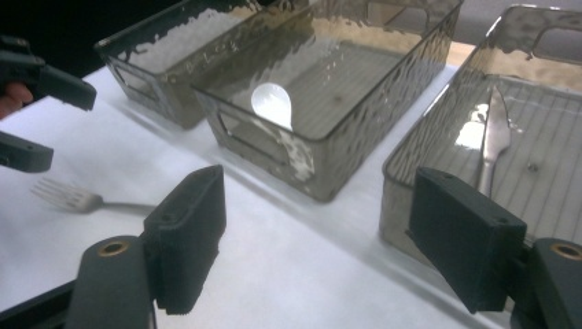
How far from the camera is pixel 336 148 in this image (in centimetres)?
22.1

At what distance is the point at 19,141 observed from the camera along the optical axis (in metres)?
0.193

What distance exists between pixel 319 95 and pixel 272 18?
12.1cm

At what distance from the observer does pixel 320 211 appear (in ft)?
0.828

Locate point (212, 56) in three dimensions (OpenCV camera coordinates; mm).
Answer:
(-88, -121, 334)

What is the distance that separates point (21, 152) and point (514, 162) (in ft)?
1.222

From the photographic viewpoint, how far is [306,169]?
0.231m

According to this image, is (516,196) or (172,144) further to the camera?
(172,144)

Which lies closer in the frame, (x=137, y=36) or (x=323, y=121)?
(x=323, y=121)

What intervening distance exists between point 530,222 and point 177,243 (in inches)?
10.08

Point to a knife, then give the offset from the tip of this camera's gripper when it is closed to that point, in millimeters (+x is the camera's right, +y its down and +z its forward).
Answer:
(489, 144), offset (172, -25, 157)

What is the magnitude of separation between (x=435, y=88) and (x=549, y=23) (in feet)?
0.355

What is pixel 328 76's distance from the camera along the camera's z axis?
0.382 m

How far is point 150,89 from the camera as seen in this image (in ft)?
1.116

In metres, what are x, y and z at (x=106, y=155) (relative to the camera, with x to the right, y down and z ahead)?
(-0.213, -0.010, 0.343)

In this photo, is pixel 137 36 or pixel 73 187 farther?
pixel 137 36

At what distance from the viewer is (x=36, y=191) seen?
318mm

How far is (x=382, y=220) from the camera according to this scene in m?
0.213
